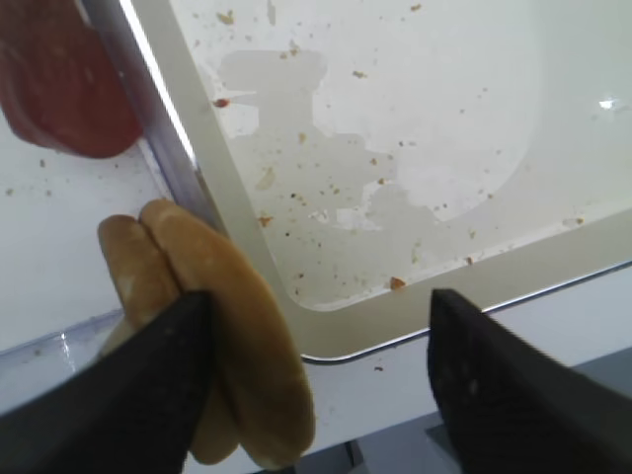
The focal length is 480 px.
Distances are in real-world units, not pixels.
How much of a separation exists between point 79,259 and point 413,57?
6.08 inches

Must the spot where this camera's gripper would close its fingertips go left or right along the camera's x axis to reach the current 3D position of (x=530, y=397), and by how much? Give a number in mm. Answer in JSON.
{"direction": "right", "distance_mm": 30}

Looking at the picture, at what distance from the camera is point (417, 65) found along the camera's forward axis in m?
0.18

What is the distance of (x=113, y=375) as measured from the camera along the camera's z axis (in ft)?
0.26

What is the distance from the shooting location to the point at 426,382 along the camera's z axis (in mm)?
227

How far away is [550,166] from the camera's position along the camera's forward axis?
0.655ft

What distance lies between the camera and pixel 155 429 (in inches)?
3.34

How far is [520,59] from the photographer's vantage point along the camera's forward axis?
0.19 m

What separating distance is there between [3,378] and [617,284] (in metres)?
0.27

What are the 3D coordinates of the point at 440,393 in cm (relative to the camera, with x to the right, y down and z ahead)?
(2.8, 4.1, 11.1)

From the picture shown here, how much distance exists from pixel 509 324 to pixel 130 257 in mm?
169

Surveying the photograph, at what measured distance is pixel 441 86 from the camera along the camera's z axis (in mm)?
187

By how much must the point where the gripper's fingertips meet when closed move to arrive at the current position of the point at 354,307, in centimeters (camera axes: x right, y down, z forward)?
(1.5, 1.3, 8.8)

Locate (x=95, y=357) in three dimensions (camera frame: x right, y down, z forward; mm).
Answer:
(-95, 62, 210)

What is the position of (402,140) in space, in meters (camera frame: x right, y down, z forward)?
(0.034, -0.029, 0.192)

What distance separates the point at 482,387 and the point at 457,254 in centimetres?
12.5

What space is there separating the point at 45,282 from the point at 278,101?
0.397 ft

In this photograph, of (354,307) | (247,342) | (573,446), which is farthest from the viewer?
(354,307)

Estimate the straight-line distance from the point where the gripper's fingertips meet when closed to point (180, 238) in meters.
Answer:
0.04

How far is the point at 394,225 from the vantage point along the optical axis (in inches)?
7.95

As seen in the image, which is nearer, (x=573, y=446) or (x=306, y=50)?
(x=573, y=446)

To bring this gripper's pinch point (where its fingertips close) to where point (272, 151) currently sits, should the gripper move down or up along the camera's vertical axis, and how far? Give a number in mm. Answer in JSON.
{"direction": "up", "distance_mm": 52}

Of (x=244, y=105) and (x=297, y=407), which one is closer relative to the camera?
(x=297, y=407)

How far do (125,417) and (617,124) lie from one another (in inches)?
8.09

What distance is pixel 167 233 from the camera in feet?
0.43

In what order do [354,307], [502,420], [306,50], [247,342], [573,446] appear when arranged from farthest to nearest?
[354,307] > [306,50] > [247,342] > [502,420] > [573,446]

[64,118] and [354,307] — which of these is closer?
[64,118]
